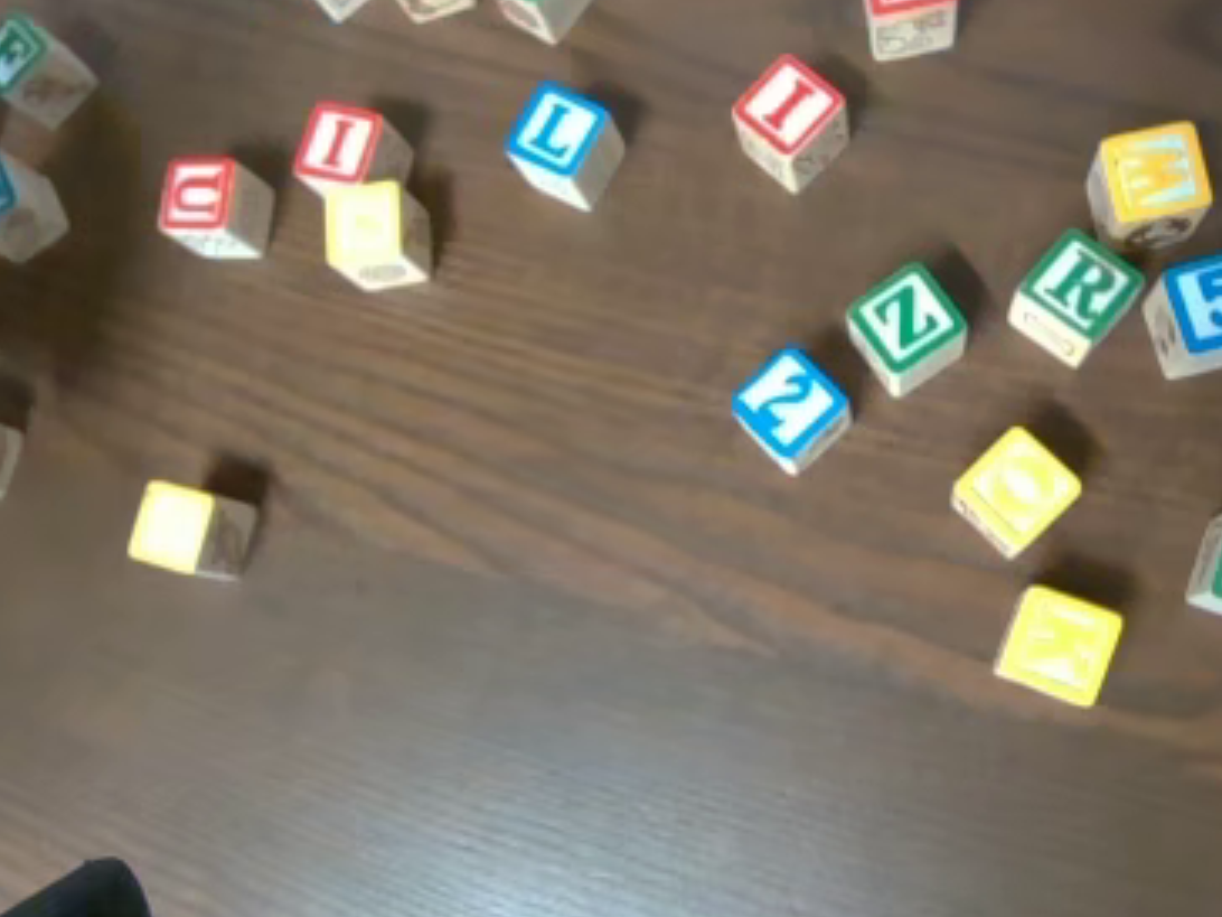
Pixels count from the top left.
What's the yellow cube at column 1062, row 636's width in m? Answer in JSON. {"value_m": 0.031}
